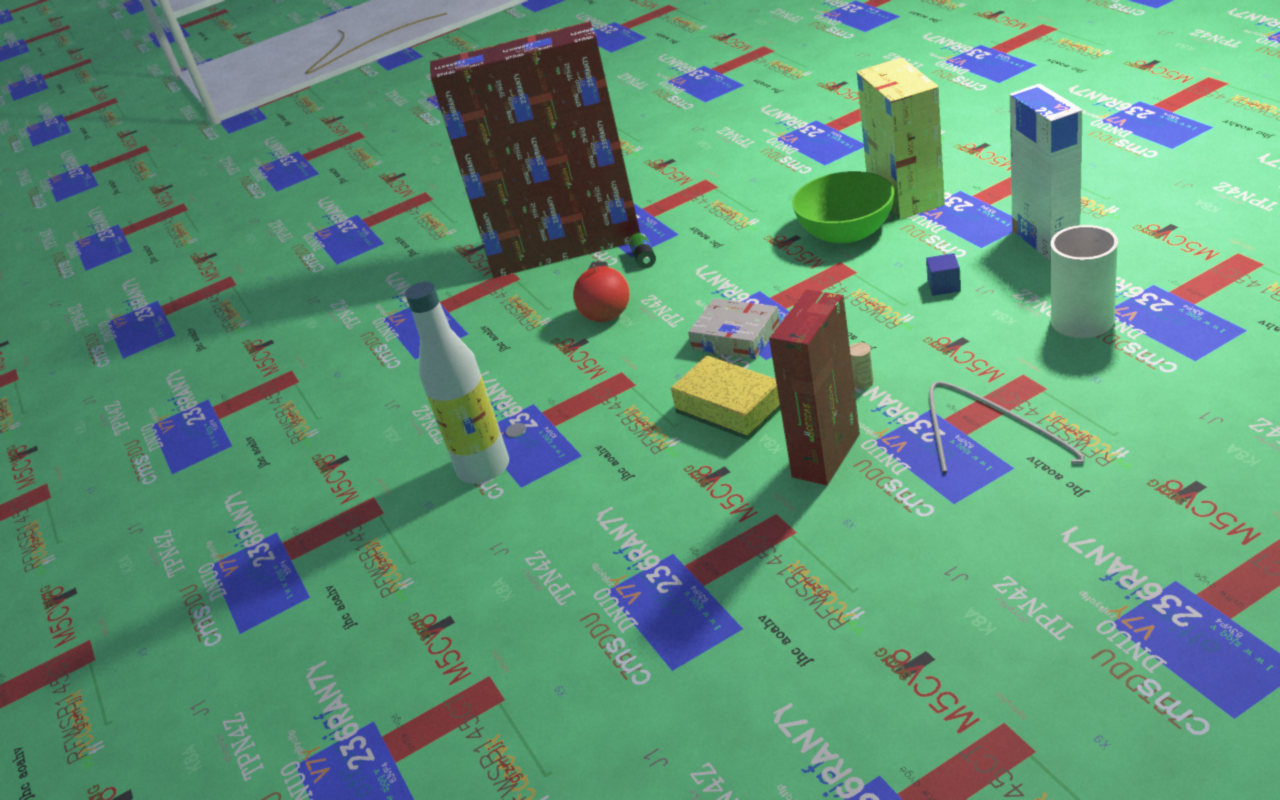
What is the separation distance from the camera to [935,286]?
1.456m

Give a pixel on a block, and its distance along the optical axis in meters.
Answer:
(943, 274), 1.446 meters

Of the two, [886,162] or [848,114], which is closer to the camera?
[886,162]

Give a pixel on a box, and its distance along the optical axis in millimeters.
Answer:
(815,385), 1175 millimeters

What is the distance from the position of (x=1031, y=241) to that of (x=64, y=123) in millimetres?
1919

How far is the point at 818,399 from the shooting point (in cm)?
118.7

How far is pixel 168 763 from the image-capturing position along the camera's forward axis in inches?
44.54

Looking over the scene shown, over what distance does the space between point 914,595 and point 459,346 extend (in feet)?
1.671

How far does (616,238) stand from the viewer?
1684 millimetres

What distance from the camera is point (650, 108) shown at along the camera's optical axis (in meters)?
2.016

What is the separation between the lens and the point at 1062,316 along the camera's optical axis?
1.349 m

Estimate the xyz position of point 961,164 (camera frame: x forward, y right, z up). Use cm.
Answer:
(168.7, 43.0, 31.5)

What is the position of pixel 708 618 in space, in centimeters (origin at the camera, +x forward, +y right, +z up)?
(114.1, 6.2, -19.8)

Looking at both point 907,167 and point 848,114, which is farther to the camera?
point 848,114

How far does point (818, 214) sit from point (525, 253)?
0.389 meters

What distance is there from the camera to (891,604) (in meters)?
1.112

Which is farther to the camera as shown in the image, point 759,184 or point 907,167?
point 759,184

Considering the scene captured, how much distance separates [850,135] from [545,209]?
18.78 inches

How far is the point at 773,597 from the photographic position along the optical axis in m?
1.146
